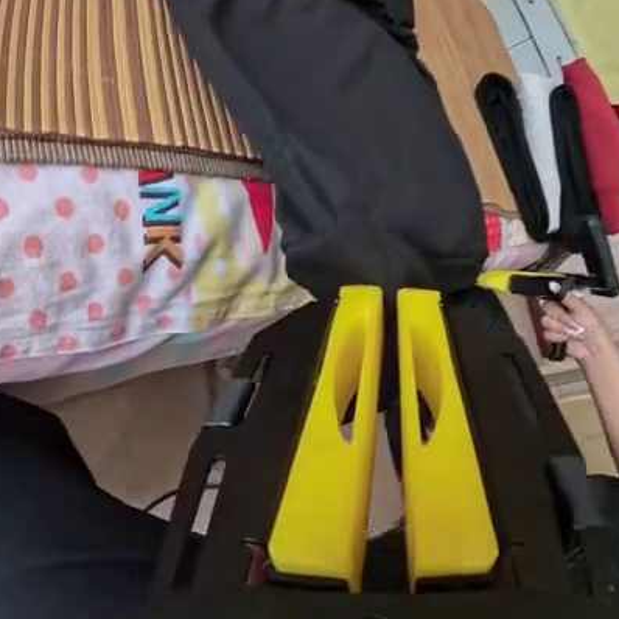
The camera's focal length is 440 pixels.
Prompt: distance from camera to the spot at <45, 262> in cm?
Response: 20.4 centimeters

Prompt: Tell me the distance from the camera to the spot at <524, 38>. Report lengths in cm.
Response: 198.5 centimeters

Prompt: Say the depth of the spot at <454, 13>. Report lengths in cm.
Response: 92.0 centimeters

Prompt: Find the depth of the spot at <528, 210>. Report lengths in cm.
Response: 79.6 centimeters

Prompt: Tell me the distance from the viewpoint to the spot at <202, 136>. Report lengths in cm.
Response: 27.8 centimeters

